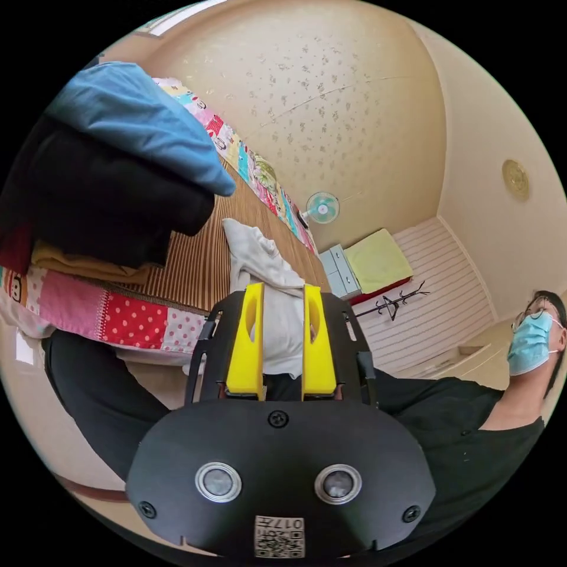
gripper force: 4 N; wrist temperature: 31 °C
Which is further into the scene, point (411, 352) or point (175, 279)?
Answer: point (411, 352)
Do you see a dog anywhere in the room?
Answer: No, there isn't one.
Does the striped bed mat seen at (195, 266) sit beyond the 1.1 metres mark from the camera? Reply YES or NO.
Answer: NO
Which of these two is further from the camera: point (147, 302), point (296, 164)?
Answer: point (296, 164)
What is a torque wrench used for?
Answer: It's used to tighten a bolt or nut to a specific torque.
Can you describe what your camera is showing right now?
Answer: A gripper with yellow jaws is over a pale garment on a bed with a brown mat, with a stack of folded clothes to the left and a person in a face mask to the right.
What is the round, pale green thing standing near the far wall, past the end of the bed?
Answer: It's an electric fan.
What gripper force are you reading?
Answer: 4 N
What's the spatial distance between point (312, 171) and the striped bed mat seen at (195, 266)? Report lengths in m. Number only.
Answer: 2.60
